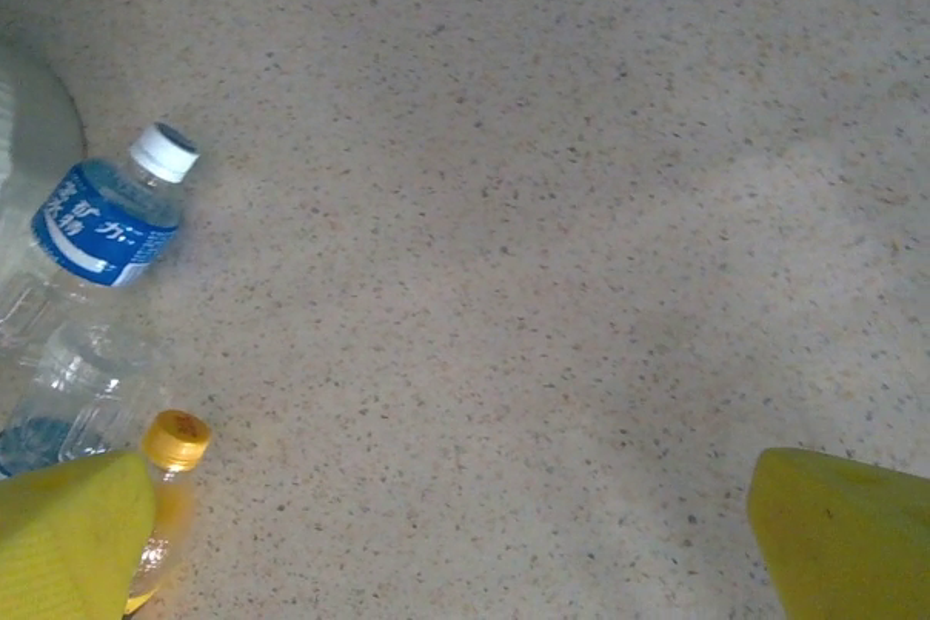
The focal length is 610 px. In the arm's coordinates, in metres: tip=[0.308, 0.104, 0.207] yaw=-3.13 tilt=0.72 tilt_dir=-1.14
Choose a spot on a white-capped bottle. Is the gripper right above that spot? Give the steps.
White-capped bottle: at (103, 228)
Going straight down, the gripper lands at: (591, 407)
Gap right in the picture ≈ -0.239 m
Gap up in the picture ≈ 0.093 m
Picture right, in the arm's axes = (cos(yaw), sin(yaw)) = (cos(-3.13), sin(-3.13)) = (-1.000, -0.012)
Picture up, in the arm's axes = (-sin(yaw), cos(yaw)) = (0.012, -1.000)
Move = gap right × picture right + gap up × picture up = -0.239 × (-1.000, -0.012) + 0.093 × (0.012, -1.000) = (0.240, -0.090) m
Target = tip + move = (0.308, 0.104) + (0.240, -0.090) = (0.548, 0.014) m
Distance to move = √(0.240² + (-0.090)²) = 0.256 m
Lined up (within 0.02 m)? 0.256 ≥ 0.02, so no
